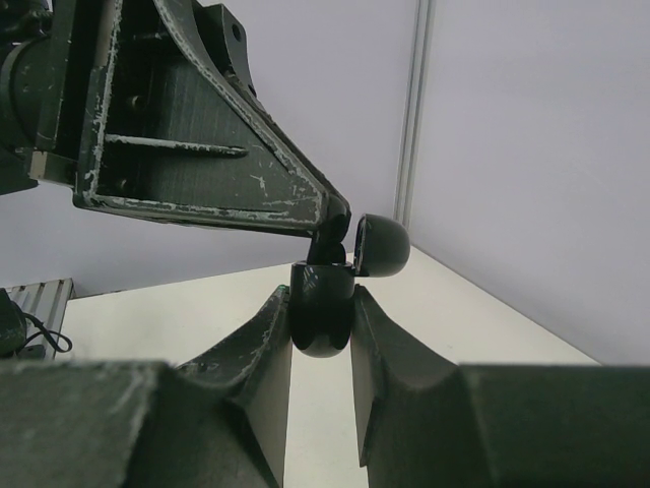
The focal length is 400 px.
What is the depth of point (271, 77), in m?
0.740
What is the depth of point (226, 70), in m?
0.168
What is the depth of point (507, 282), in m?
0.719
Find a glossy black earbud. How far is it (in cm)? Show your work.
Pixel: (382, 248)
Opposite edges: (382, 217), (382, 276)
Size in the image = 276 - 217 = 59 px
True size ~ 1.8 cm
Distance = focal length * true size / size in the image = 400 * 1.8 / 59 = 12.2 cm
